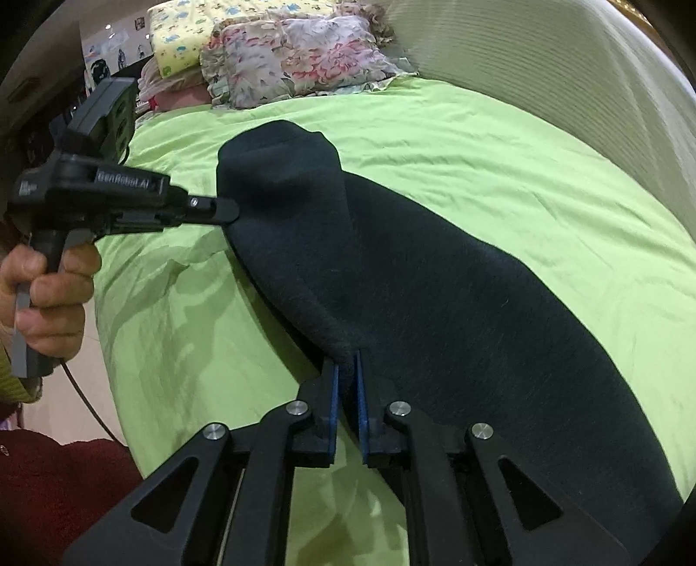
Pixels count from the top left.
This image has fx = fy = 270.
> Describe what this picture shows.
A gripper's jaws are at a piece of dark fabric lying on a bed, while a hand on the left holds another black gripper device that is also at the fabric, with patterned pillows in the background.
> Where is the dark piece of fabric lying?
It is lying on a bed.
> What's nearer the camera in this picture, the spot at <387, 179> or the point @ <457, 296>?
the point @ <457, 296>
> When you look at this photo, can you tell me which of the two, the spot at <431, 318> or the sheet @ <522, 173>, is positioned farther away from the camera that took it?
the sheet @ <522, 173>
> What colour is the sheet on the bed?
The sheet is light green.
